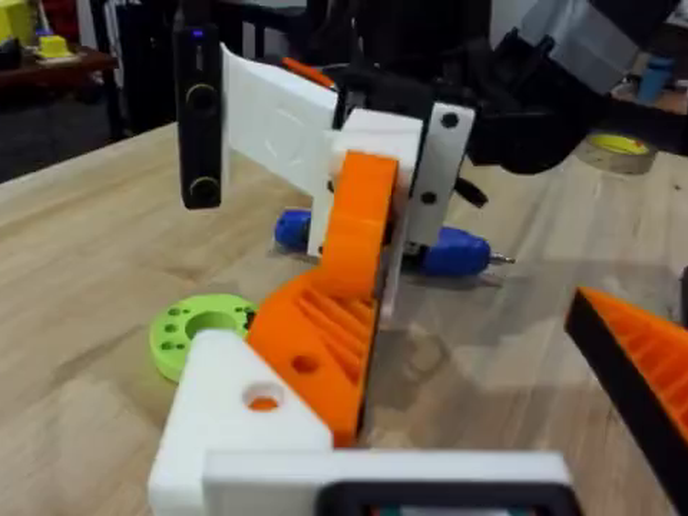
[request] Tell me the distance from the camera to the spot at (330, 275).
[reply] 17.5 centimeters
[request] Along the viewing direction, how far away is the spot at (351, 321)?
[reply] 16.3 centimeters
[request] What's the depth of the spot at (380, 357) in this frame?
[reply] 40.4 centimeters
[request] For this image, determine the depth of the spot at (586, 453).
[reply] 34.6 centimeters
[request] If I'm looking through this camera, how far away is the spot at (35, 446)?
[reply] 31.3 centimeters
